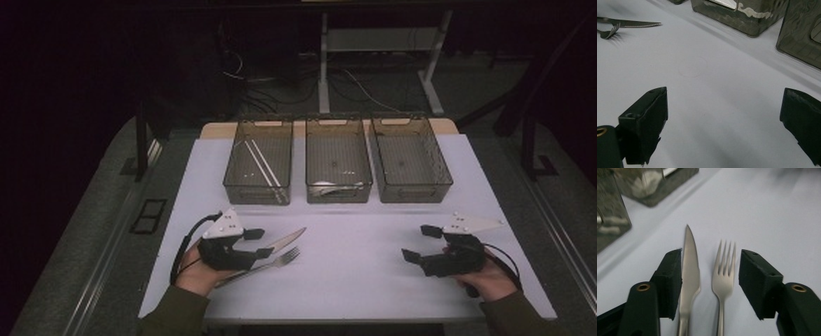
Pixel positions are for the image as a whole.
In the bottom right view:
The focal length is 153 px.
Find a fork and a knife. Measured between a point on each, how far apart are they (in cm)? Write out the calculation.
Fork: pixel (723, 273), depth ≈ 17.8 cm
Knife: pixel (689, 273), depth ≈ 17.4 cm
Difference across the image ≈ 4.0 cm
Depth difference = 17.8 - 17.4 = 0.4 cm
Total distance = √(difference across the image² + depth difference²) = √(4.0² + 0.4²) = 4.0 cm
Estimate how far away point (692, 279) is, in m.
0.169
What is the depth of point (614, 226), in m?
0.187
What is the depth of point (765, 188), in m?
0.291
